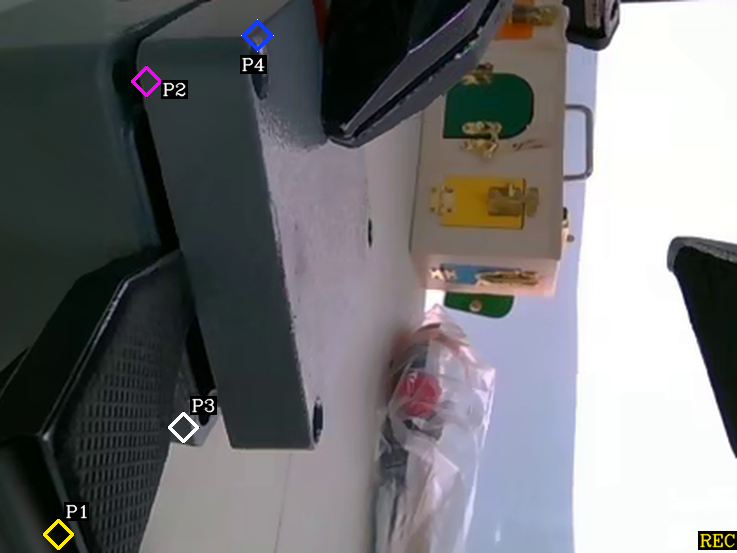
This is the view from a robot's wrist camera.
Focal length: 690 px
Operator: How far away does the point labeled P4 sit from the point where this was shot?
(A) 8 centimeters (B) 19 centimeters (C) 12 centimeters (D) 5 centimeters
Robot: (A) 8 centimeters
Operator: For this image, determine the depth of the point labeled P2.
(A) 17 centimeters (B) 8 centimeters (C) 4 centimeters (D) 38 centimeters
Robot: (B) 8 centimeters
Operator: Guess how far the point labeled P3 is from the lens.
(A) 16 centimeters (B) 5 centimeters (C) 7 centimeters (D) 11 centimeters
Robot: (D) 11 centimeters
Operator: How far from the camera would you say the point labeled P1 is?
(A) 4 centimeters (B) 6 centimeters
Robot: (B) 6 centimeters
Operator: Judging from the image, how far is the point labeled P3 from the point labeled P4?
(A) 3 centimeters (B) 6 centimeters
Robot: (B) 6 centimeters
